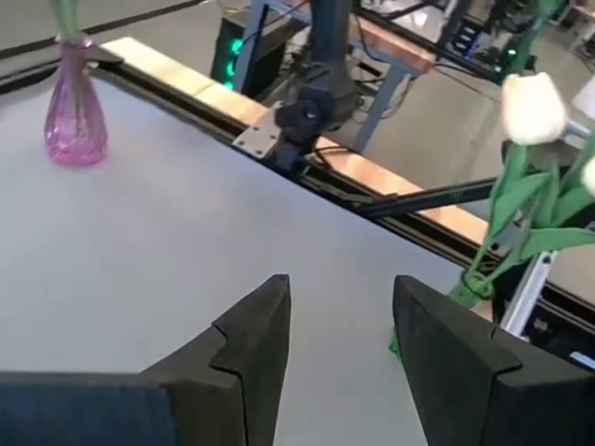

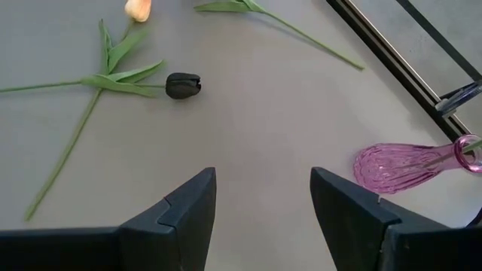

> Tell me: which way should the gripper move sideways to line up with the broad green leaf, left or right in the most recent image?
left
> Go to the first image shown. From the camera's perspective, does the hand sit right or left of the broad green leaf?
left
